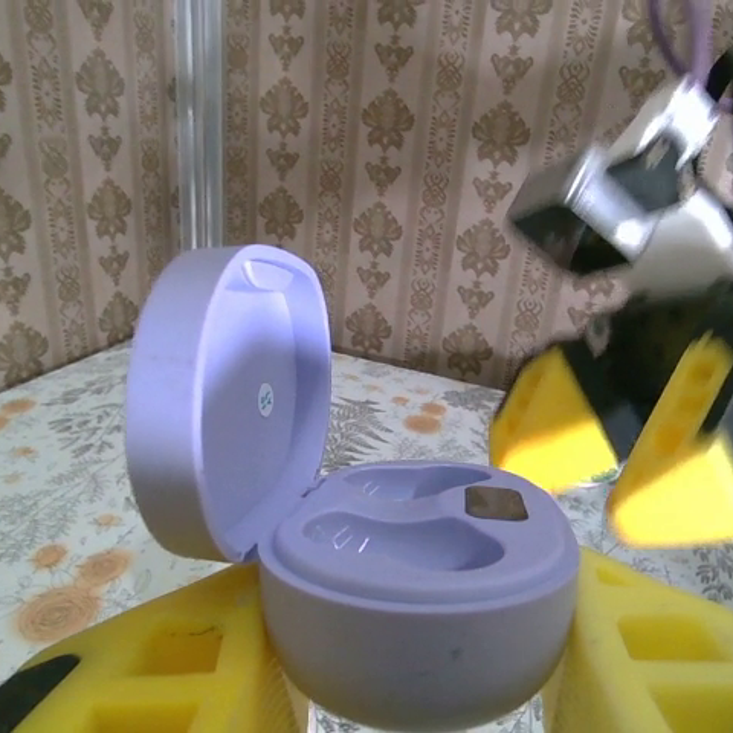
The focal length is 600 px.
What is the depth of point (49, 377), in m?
0.632
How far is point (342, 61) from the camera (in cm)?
71.9
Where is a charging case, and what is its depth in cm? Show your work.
Pixel: (408, 581)
Opposite edges: (139, 320), (532, 696)
Span in pixels = √((532 − 139)² + (696 − 320)²) = 544 px
Real span ≈ 5.7 cm
Distance from the camera = focal length × real span / span in pixels = 600 × 5.7 / 544 = 6.3 cm
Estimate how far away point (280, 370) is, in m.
0.100
